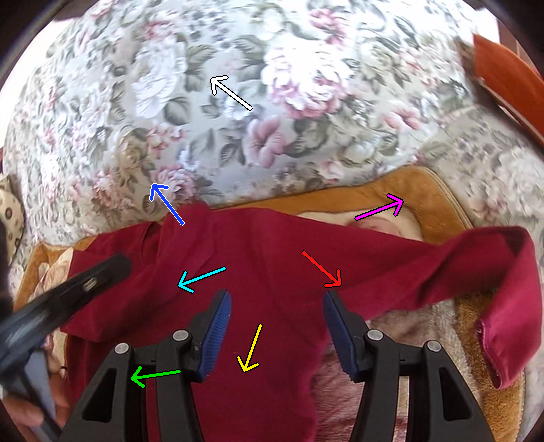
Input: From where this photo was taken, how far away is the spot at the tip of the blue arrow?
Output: The z-distance from the camera to the spot at the tip of the blue arrow is 11.4 inches.
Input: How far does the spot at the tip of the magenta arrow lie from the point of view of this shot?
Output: The spot at the tip of the magenta arrow has a depth from the camera of 9.3 inches.
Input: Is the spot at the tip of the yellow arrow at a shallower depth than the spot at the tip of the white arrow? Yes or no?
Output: yes
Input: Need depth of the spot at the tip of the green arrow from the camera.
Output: The spot at the tip of the green arrow sits 2.0 inches from the camera.
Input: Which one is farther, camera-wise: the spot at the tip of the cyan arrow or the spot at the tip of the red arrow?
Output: Of the spot at the tip of the cyan arrow and the spot at the tip of the red arrow, the more distant from the viewpoint is the spot at the tip of the cyan arrow.
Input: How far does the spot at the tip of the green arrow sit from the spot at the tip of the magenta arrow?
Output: The distance of the spot at the tip of the magenta arrow from the spot at the tip of the green arrow is about 12.0 inches.
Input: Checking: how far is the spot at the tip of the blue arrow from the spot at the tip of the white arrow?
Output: The distance from the spot at the tip of the blue arrow to the spot at the tip of the white arrow is 7.3 inches.
